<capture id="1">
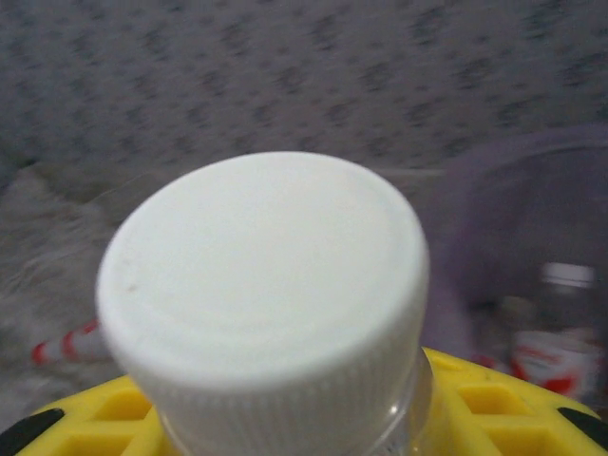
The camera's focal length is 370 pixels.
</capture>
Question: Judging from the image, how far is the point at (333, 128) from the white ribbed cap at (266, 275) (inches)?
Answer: approximately 21.3 inches

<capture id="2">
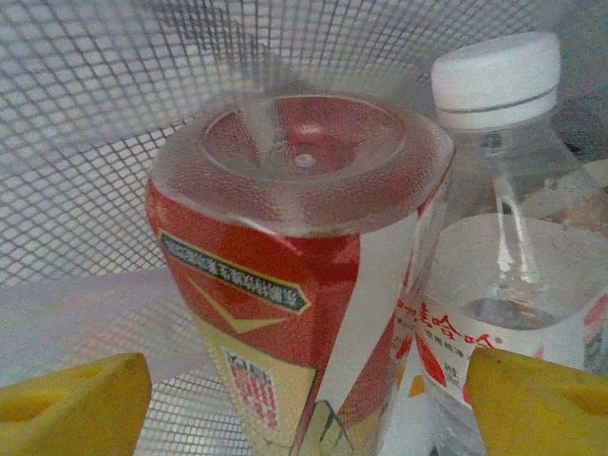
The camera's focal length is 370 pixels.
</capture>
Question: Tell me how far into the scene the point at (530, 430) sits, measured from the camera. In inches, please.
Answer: approximately 2.7 inches

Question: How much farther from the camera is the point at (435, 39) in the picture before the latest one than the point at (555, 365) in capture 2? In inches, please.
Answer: 13.3 inches

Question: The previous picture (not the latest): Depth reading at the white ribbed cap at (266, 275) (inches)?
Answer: approximately 2.2 inches

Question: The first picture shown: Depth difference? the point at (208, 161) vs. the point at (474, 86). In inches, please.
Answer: approximately 9.2 inches

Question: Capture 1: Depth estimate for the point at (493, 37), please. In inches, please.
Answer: approximately 15.9 inches

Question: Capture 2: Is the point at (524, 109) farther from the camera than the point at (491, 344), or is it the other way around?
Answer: the point at (491, 344)

